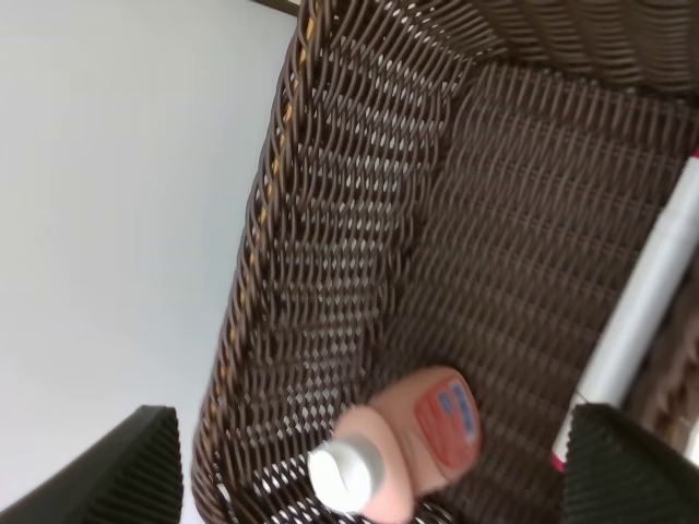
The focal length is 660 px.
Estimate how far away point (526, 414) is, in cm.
33.0
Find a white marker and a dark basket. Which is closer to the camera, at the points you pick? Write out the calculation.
White marker: at (644, 317), depth: about 28.4 cm
Dark basket: at (329, 274), depth: about 33.6 cm
Comparison: 28.4 < 33.6
Answer: white marker
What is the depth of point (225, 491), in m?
0.34
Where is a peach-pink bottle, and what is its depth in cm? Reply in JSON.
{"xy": [421, 438], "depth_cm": 29.4}
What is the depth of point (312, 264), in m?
0.33
